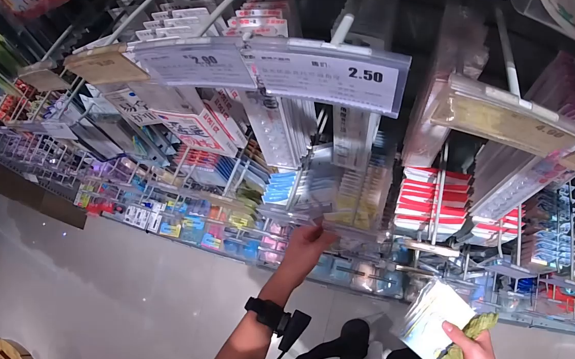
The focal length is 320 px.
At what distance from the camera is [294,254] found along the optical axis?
1.541 ft

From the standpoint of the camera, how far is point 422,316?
37.5cm

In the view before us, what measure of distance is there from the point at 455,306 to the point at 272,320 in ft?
0.892

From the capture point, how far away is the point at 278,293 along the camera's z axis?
451 mm

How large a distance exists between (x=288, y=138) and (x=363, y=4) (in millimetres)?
171

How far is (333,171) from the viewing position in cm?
52.2

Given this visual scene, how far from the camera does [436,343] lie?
0.357 m

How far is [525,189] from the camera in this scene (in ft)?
0.839

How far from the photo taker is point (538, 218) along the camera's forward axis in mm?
471

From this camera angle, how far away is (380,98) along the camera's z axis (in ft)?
0.532

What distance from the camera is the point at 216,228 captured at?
125.6 centimetres

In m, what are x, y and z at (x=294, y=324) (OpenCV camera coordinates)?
(0.005, 0.218, 0.446)

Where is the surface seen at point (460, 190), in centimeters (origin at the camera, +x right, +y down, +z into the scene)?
(29.7, 1.0, 49.3)

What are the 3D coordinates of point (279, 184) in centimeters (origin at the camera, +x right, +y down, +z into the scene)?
(-1.3, 0.7, 53.7)
